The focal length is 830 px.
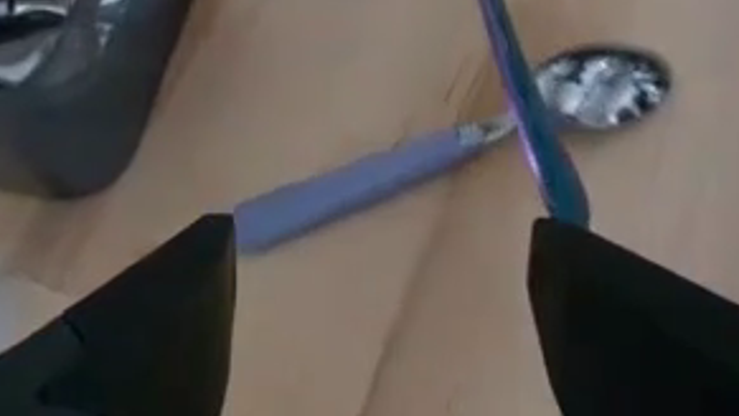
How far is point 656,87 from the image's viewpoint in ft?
0.960

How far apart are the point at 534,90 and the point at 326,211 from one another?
0.286 feet

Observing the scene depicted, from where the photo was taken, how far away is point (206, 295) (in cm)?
8.6

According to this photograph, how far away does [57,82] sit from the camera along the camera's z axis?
239mm

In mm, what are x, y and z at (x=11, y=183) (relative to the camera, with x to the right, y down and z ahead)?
(-129, -9, 289)

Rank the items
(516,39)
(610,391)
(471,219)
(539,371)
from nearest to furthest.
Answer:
(610,391) → (539,371) → (471,219) → (516,39)

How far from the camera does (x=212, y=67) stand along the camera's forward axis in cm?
31.8

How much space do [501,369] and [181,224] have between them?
0.119m

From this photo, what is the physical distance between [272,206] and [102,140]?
0.064m

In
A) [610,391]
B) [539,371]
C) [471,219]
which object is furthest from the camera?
[471,219]

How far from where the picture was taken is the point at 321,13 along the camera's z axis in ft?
1.062

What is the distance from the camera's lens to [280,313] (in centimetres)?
27.5

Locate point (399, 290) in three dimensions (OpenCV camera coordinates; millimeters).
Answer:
(9, 26, 275)

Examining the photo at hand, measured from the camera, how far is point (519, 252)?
27.7 cm

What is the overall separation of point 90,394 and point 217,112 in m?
0.256

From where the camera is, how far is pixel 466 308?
271 mm

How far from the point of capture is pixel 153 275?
0.278 feet

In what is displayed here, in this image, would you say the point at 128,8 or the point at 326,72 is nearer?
the point at 128,8

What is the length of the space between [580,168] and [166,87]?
0.520ft

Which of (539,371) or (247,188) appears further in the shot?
(247,188)

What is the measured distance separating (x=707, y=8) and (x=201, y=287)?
27.8 centimetres

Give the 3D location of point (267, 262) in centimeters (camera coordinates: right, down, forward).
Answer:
(-3.5, 1.8, 28.3)

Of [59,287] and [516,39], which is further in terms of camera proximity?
[516,39]
